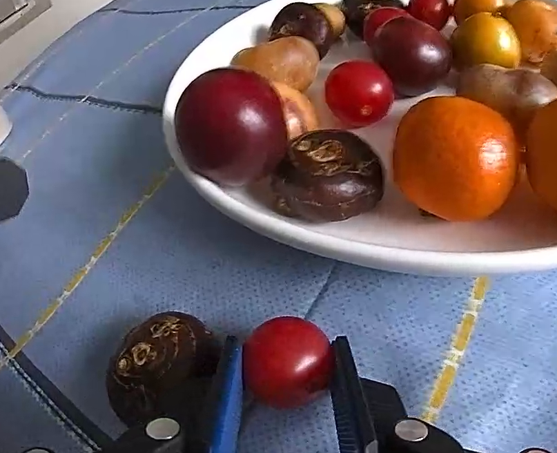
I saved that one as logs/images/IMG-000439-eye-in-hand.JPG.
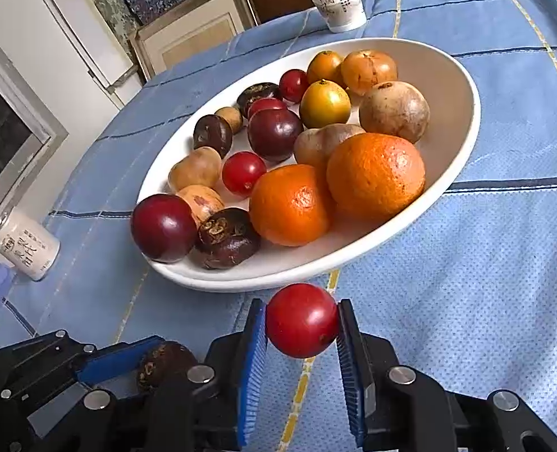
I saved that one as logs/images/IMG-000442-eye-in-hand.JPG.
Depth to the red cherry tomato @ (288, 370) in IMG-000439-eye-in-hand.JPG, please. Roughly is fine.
110 mm.
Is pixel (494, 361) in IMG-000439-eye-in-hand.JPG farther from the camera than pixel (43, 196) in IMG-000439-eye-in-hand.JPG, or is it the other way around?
Pixel (43, 196) in IMG-000439-eye-in-hand.JPG.
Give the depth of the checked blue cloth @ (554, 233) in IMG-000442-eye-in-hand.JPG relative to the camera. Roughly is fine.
131 mm.
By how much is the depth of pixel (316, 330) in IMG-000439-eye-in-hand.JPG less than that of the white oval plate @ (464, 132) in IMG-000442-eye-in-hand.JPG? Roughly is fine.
36 mm.
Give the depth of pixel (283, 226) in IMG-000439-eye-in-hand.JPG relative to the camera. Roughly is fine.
121 mm.
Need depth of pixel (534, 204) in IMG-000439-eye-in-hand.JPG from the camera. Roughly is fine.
133 mm.
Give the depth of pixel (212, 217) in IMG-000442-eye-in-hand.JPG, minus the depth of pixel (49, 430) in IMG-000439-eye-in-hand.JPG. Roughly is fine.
72 mm.
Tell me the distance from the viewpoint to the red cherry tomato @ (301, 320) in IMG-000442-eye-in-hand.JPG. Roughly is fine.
112 mm.
